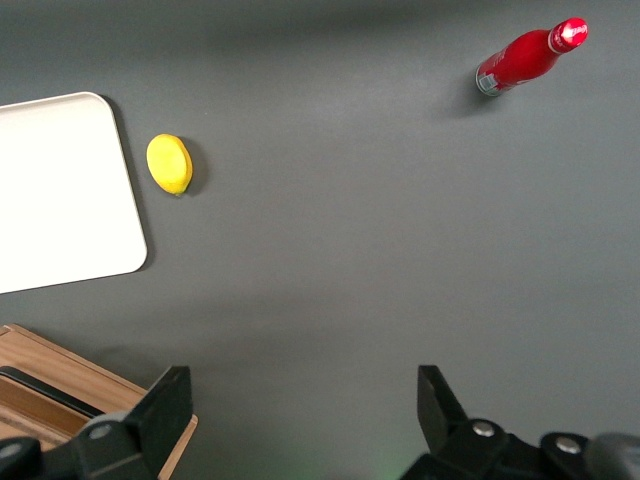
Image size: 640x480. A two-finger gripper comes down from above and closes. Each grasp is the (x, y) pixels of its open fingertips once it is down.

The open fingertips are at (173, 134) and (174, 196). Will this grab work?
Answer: Yes

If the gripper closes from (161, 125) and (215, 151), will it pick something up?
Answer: No

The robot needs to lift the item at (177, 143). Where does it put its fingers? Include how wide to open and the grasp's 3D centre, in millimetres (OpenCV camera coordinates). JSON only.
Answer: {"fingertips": [[145, 154], [200, 175]], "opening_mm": 85, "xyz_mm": [-222, -111, 563]}

